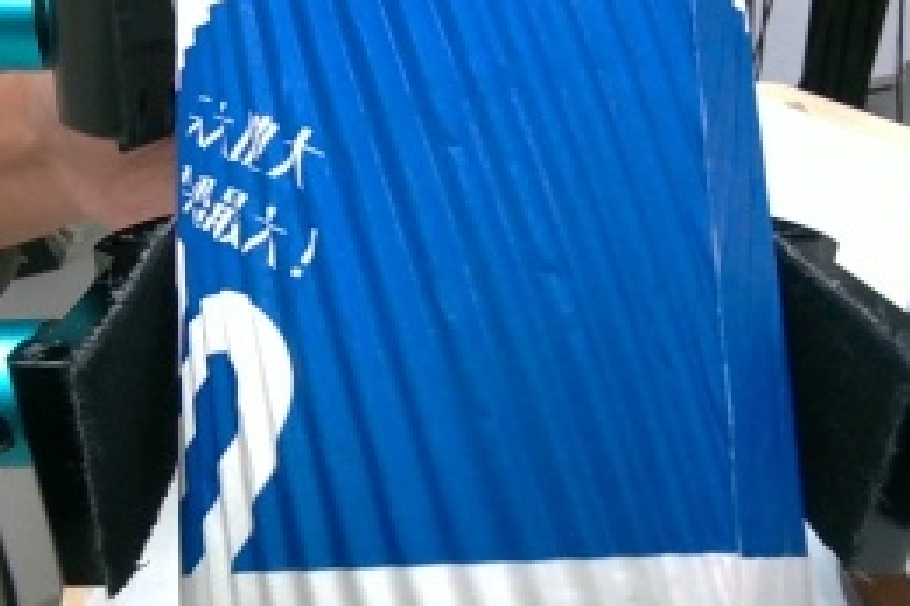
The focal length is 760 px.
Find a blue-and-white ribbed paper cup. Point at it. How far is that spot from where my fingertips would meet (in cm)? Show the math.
Where the fingertips would meet: at (455, 351), depth ≈ 11.2 cm
Blue-and-white ribbed paper cup: at (491, 506), depth ≈ 6.8 cm
Ahead = object depth - fingertip depth = 6.8 - 11.2 = -4.4 cm
Right of the fingertips ≈ 0.0 cm
Down from the fingertips ≈ 1.1 cm
Total distance = √(ahead² + right² + down²) = √((-4.4)² + 0.0² + 1.1²) = 4.5 cm
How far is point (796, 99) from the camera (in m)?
0.626
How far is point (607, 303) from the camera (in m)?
0.070
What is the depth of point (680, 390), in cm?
6.9
